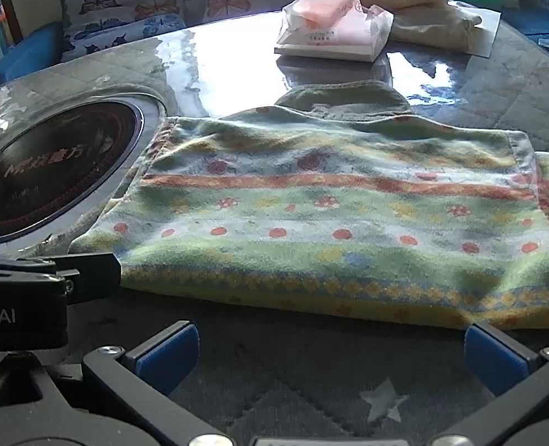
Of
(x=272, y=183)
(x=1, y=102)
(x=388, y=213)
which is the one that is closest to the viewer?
(x=388, y=213)

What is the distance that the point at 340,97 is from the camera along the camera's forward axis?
34.3 centimetres

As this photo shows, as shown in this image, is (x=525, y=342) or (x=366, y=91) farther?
(x=366, y=91)

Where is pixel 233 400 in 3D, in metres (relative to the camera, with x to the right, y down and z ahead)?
(-0.021, 0.084, 0.184)

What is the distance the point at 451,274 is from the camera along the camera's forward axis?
19.2 cm

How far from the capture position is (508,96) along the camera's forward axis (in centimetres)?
34.1

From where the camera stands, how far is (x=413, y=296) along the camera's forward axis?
187 millimetres

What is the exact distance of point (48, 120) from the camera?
0.467 meters

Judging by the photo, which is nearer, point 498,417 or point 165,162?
point 498,417

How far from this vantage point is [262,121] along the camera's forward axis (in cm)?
31.1

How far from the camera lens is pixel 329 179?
254 mm

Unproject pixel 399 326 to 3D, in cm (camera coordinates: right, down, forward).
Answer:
(6.2, 5.2, 19.6)

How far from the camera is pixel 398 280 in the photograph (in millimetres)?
194

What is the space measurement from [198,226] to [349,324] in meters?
0.106

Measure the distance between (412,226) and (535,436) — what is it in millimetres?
178

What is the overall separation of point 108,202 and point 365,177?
0.190 metres

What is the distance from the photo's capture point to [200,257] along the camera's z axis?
0.728 ft

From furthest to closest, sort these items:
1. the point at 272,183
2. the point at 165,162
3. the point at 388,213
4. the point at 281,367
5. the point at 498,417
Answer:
the point at 165,162, the point at 272,183, the point at 388,213, the point at 281,367, the point at 498,417

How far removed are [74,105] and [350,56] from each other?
351 millimetres

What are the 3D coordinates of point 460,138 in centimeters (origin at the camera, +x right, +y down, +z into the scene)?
(13.6, -6.3, 27.9)

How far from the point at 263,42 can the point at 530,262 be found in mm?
445

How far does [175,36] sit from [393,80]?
1.286ft

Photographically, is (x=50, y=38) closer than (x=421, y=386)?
No
